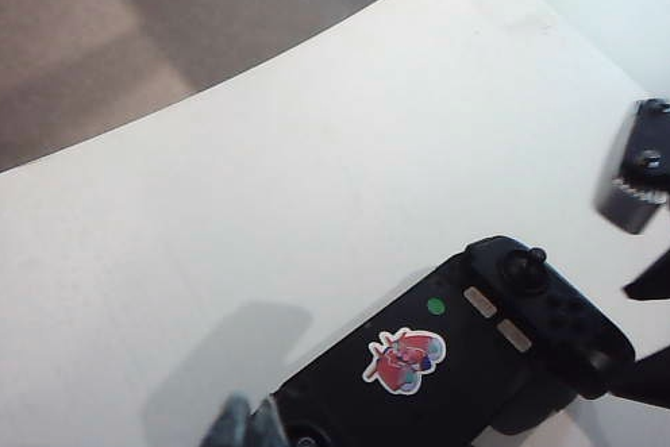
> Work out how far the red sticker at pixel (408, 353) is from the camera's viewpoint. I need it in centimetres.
I'd estimate 33.5 cm.
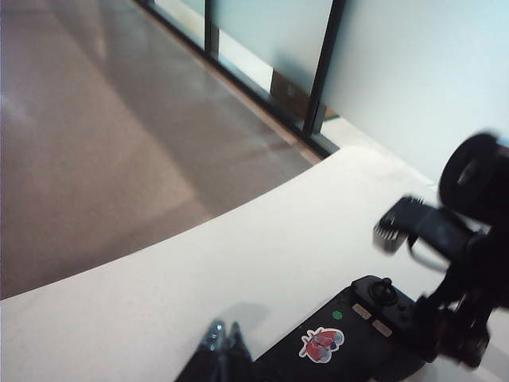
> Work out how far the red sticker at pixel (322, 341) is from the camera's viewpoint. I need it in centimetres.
I'd estimate 36.1 cm.
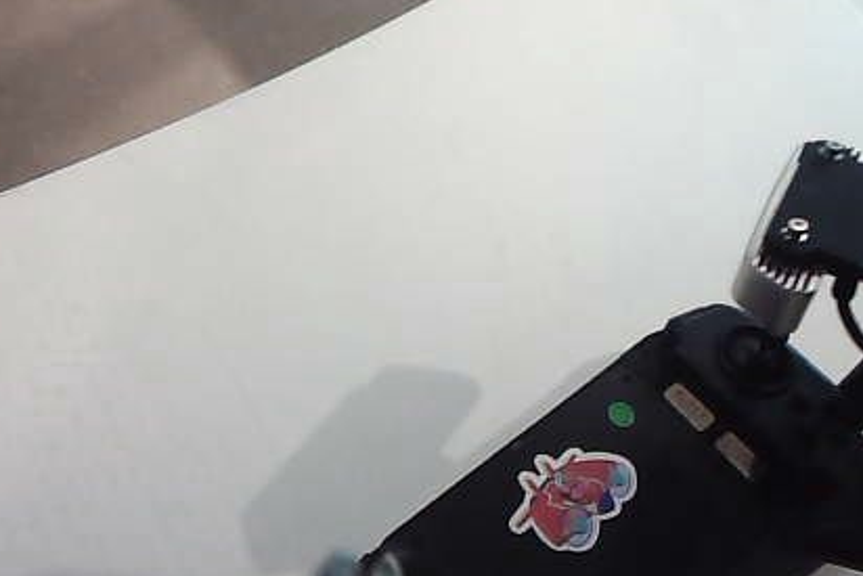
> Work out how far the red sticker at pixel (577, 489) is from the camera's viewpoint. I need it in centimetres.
I'd estimate 33.5 cm.
